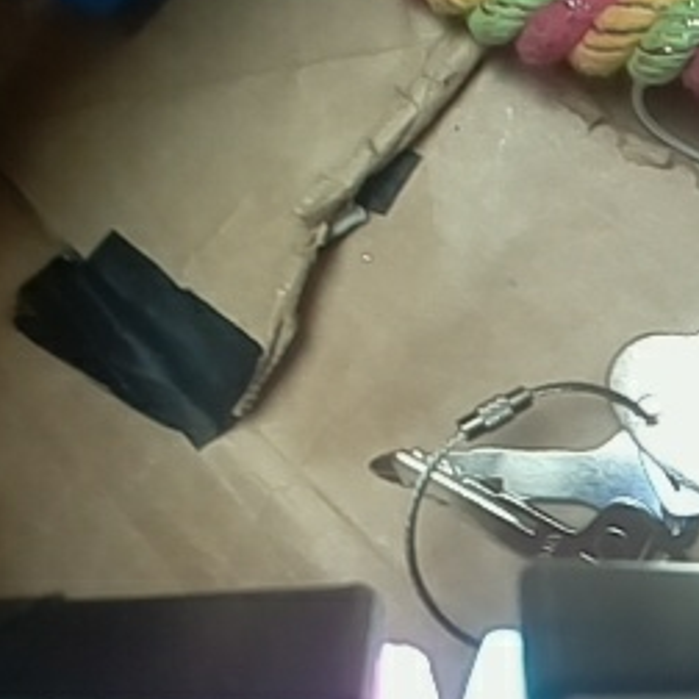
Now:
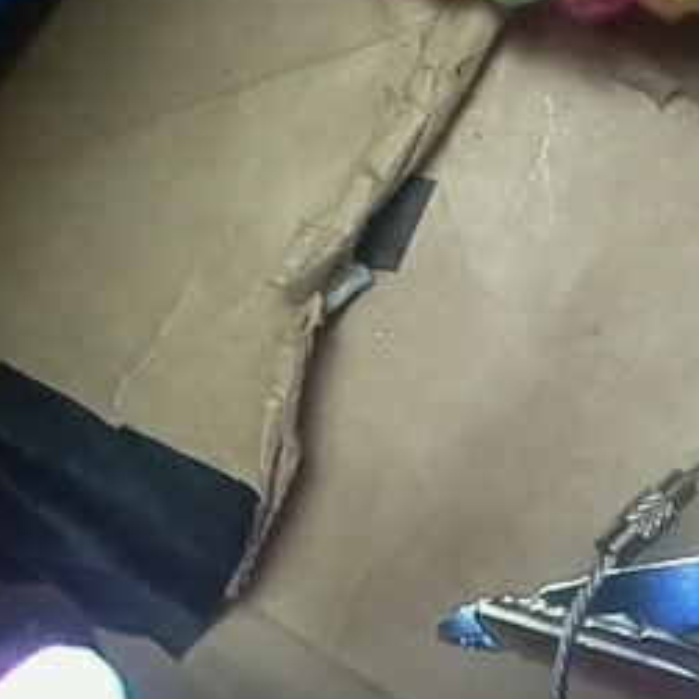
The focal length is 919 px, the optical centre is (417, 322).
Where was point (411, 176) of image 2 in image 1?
[404, 150]
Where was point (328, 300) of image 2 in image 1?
[332, 229]
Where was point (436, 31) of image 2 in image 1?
[438, 49]
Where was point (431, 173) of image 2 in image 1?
[419, 150]
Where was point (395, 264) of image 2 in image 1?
[384, 210]
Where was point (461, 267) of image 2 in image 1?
[429, 221]
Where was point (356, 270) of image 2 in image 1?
[356, 210]
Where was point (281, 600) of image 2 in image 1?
[272, 425]
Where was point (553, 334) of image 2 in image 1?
[482, 279]
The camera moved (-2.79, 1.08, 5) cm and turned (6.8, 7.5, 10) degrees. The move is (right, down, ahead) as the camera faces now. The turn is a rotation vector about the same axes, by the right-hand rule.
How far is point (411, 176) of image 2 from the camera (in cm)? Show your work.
Same point in image 1: (404, 150)
Lens distortion: small
With the camera's turn undone = (404, 150) rotated by (-6.8, -7.5, -10) degrees = (264, 274)
Disparity in x = 264 − 411 = -147 px
Pixels from centre = 264 − 417 = -153 px
Depth = (focal length × move right − pixels from centre × move ahead) / disparity = (919 × (-2.79) − (-153) × 5) / (-147) = (-2564.01 − (-765)) / (-147) = -1799.01 / (-147) = 12.2 cm
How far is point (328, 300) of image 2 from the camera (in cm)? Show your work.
Same point in image 1: (332, 229)
Lens distortion: small
With the camera's turn undone = (332, 229) rotated by (-6.8, -7.5, -10) degrees = (204, 364)
Disparity in x = 204 − 328 = -124 px
Pixels from centre = 204 − 417 = -213 px
Depth = (focal length × move right − pixels from centre × move ahead) / disparity = (919 × (-2.79) − (-213) × 5) / (-124) = (-2564.01 − (-1065)) / (-124) = -1499.01 / (-124) = 12.1 cm
